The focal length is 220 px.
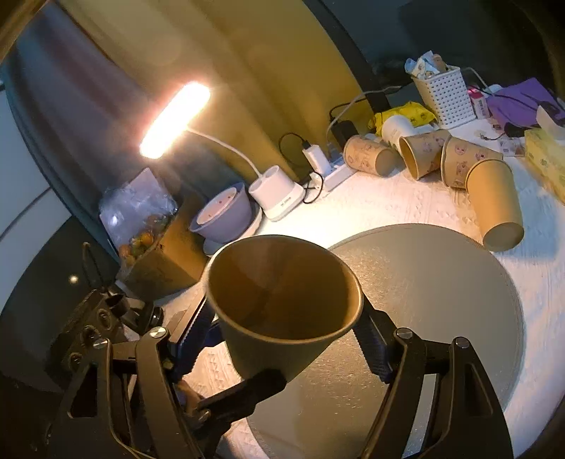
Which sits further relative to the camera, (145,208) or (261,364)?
(145,208)

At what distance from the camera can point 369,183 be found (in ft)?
1.198

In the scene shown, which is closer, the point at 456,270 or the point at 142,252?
the point at 456,270

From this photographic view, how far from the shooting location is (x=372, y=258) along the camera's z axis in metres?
0.252

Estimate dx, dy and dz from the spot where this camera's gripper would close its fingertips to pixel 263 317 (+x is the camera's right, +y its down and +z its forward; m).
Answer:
(-0.011, 0.019, 0.005)

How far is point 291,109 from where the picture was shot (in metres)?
0.416

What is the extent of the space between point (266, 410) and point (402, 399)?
0.209 meters

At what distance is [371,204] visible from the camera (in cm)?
32.7

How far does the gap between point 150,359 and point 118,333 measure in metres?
0.125

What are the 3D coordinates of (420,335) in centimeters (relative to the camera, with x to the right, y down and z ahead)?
(12.8, 9.5, 15.1)

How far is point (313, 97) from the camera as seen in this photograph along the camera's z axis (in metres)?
0.382

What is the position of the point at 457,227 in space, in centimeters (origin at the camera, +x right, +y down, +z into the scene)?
(21.1, -0.5, 19.5)

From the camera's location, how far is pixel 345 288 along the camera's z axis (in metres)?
0.102

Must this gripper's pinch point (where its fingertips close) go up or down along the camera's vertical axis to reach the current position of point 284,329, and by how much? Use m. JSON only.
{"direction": "down", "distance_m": 0.029}

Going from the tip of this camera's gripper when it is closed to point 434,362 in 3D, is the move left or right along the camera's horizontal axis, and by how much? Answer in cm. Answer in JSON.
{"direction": "right", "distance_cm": 5.6}

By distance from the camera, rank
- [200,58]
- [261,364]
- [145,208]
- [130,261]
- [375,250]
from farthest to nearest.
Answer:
[145,208] → [130,261] → [200,58] → [375,250] → [261,364]

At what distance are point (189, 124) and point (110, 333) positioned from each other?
16.25 inches

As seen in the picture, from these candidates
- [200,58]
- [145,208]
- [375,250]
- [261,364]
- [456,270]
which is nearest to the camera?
[261,364]

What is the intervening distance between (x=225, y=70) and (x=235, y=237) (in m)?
0.368

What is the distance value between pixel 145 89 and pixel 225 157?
0.852 feet

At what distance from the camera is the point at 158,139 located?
0.303m

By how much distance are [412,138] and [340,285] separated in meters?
0.275

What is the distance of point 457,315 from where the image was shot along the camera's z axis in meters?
0.137

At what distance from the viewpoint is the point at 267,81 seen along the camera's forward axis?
14.59 inches

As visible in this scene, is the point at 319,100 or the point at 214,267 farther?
the point at 319,100

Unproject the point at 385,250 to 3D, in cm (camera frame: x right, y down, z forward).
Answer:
(13.1, 2.3, 24.6)

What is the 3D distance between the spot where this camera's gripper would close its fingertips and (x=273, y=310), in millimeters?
15
